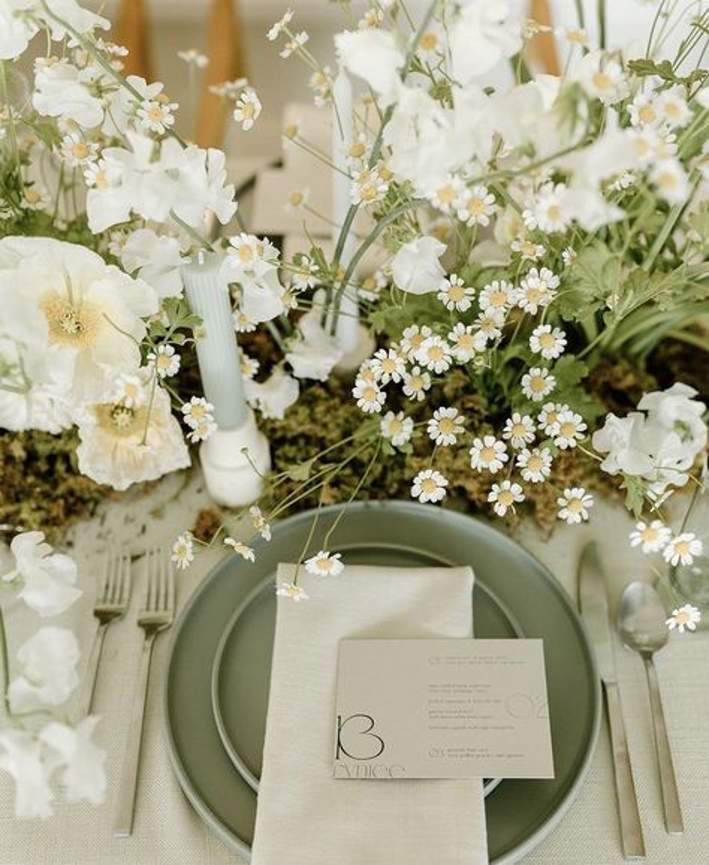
Operator: Let me know the length of the silver fork @ (153, 627).
Robot: I'd guess 19.3cm.
Operator: camera to the silver knife distance pls
Robot: 86.8cm, roughly.
